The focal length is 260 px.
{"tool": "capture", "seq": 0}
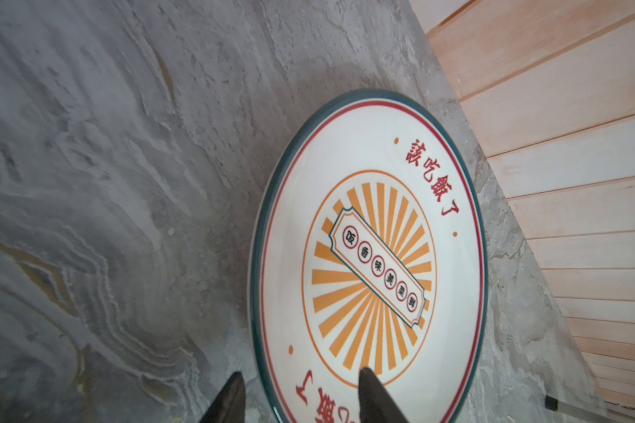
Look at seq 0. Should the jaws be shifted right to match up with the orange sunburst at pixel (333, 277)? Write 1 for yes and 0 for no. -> 1
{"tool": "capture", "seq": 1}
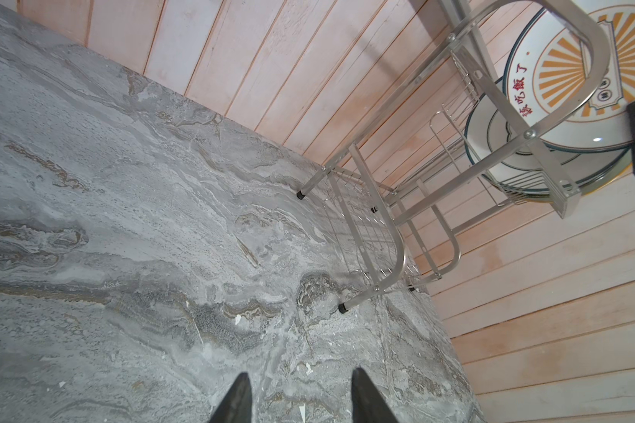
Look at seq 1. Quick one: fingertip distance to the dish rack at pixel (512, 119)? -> It's 36.0 centimeters.
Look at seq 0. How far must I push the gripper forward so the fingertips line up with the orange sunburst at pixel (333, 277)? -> The orange sunburst at pixel (333, 277): 5.7 centimeters.
